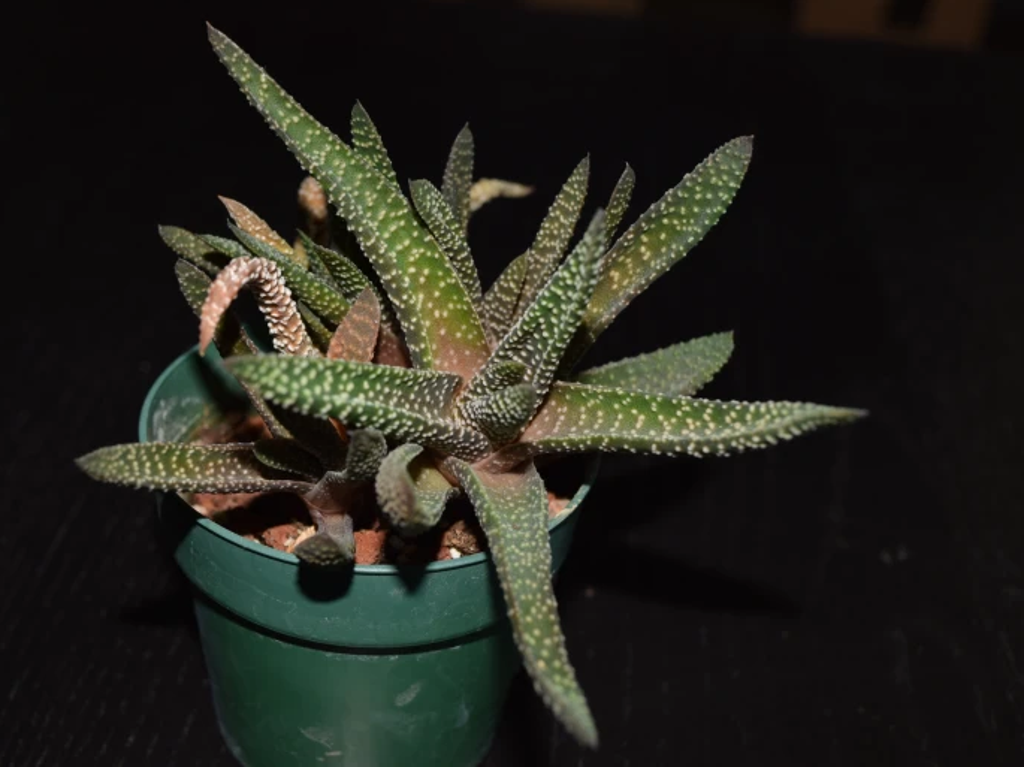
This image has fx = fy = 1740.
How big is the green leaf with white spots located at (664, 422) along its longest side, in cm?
7.5
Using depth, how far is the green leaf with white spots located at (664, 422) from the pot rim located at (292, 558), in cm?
8.6
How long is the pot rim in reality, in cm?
9.4
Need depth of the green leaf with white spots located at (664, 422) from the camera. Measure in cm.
35.7
